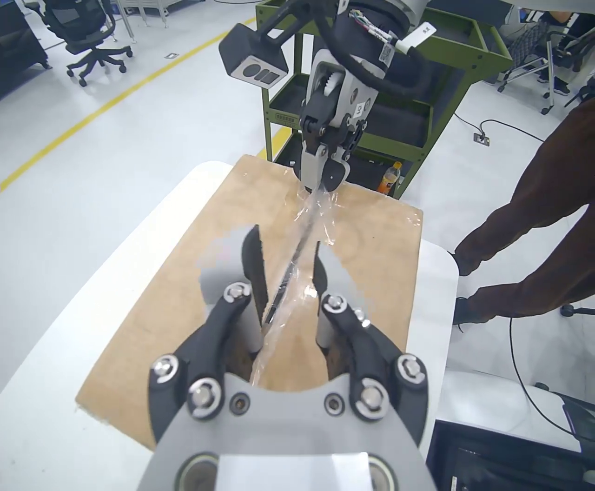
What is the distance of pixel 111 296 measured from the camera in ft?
1.191

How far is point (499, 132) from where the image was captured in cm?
161.7

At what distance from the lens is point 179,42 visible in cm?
237.6

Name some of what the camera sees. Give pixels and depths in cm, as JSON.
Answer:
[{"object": "tape", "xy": [311, 218], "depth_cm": 25.5}, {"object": "orange bottle", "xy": [388, 179], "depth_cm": 103.4}, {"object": "box", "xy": [186, 288], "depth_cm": 21.1}, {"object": "green cart", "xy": [453, 58], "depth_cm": 50.6}]

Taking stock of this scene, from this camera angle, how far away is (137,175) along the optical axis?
137.5 centimetres

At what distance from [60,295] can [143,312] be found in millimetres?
1243

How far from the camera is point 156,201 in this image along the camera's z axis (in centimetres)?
127.5

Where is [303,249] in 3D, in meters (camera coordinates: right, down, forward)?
(0.015, 0.002, 0.236)

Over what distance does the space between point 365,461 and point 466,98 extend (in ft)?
9.005

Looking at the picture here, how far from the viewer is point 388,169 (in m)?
1.019

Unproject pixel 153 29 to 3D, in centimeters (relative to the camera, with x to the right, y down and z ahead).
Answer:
(-175.3, -280.4, 259.3)

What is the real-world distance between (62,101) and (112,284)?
2636 mm

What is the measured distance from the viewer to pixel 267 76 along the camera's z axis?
0.735 ft

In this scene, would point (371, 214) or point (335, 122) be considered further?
point (371, 214)

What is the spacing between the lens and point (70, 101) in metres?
1.786

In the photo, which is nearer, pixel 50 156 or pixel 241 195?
pixel 241 195

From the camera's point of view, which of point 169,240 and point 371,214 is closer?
point 371,214

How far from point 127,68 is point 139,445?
3.092 meters
